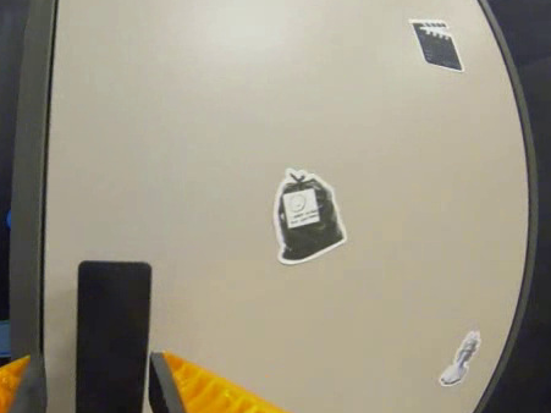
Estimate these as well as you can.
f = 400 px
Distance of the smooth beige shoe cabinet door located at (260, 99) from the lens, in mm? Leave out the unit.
214
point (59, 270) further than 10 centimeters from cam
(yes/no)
yes
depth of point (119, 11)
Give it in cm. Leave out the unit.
18.7
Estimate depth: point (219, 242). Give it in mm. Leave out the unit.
196
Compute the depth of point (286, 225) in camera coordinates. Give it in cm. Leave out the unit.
21.3
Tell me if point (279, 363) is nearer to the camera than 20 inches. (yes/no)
yes
